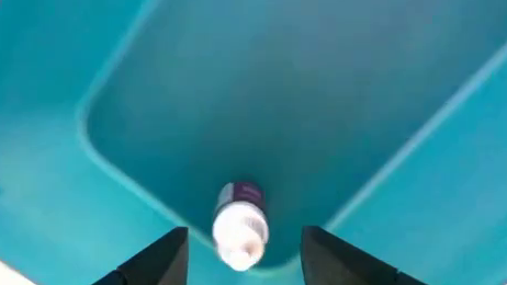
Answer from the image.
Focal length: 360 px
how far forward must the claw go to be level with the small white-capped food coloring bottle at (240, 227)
0.5cm
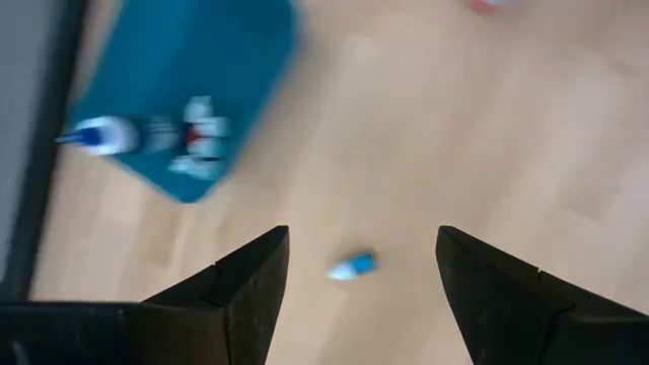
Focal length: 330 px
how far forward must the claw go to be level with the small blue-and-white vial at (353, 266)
17.5cm
